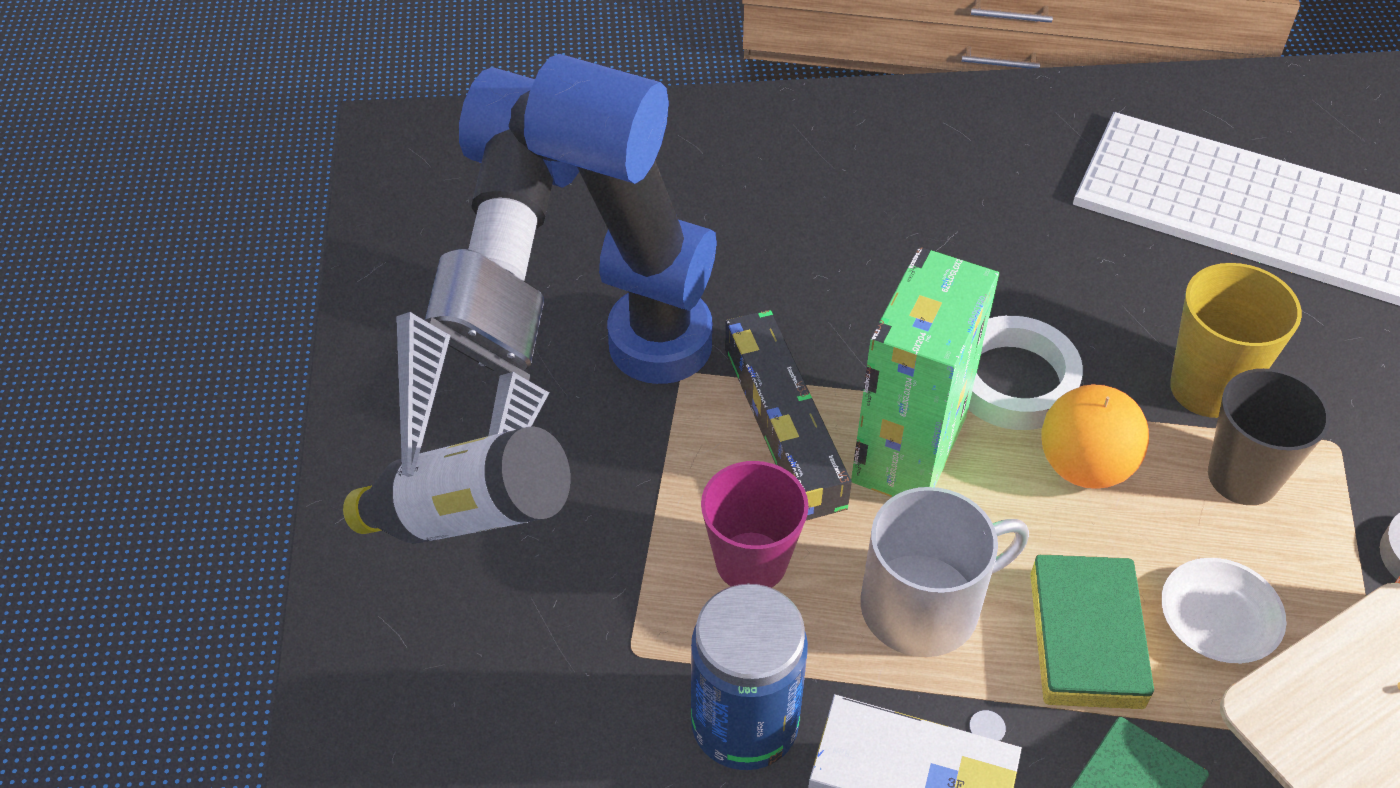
Prompt: Taking 70 cm as the threshold, is the cup near (753,519) beyond it from the camera? Return a boolean.
Response: True

Prompt: How far away does the spot at (562,305) sit from the point where this was shot? Give it in cm.
Response: 130.5 cm.

Prompt: What is the direct line distance between the spot at (1227,155) and the spot at (562,305)? Give it in cm.
Response: 63.6 cm.

Prompt: Find the depth of the sponge near (1090,632). Give it in cm.
Response: 107.1 cm.

Prompt: Please report the distance between the lens and the spot at (1075,368). Give it in cm.
Response: 122.9 cm.

